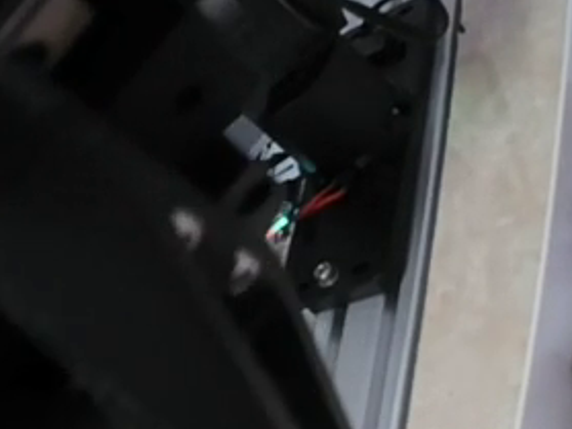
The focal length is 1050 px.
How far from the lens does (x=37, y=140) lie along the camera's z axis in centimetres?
11.4

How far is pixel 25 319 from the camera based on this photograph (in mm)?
111

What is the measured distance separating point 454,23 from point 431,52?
25 mm

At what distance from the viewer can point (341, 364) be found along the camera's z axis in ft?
1.550

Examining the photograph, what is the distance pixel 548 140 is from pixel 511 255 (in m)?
0.061

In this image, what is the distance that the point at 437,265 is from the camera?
1.542 feet

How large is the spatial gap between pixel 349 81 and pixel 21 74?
400mm

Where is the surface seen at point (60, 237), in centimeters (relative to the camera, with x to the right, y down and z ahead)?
(-2.5, 0.2, 11.2)

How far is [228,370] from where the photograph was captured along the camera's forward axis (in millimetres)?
111

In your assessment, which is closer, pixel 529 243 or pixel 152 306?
pixel 152 306

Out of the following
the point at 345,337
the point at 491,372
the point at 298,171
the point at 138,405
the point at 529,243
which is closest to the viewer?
the point at 138,405

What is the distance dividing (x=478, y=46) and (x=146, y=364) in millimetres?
466

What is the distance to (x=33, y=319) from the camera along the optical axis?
11.1 centimetres

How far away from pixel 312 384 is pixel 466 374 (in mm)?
286

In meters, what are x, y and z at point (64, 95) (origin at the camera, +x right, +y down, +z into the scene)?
(-0.025, -0.014, 0.118)

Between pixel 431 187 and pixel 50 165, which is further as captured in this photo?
pixel 431 187

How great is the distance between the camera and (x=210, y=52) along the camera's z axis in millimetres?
147

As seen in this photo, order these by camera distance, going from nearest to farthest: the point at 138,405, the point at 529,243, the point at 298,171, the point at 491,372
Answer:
1. the point at 138,405
2. the point at 491,372
3. the point at 529,243
4. the point at 298,171

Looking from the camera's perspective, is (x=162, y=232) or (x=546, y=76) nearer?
(x=162, y=232)

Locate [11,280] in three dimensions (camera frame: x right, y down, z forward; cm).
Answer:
(-3.0, 0.7, 11.1)

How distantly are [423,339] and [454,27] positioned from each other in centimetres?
20.4

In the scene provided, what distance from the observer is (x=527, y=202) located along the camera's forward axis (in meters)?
0.454

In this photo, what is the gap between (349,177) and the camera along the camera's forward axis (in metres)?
0.533
